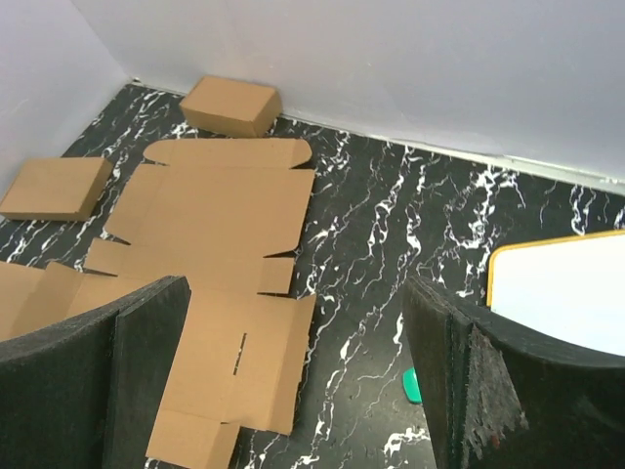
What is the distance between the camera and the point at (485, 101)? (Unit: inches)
22.2 in
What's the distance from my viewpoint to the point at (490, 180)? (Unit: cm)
60.0 cm
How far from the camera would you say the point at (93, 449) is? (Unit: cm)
8.2 cm
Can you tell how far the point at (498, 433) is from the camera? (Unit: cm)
7.8 cm
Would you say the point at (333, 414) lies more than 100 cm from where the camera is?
no
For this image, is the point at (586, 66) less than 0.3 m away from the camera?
no
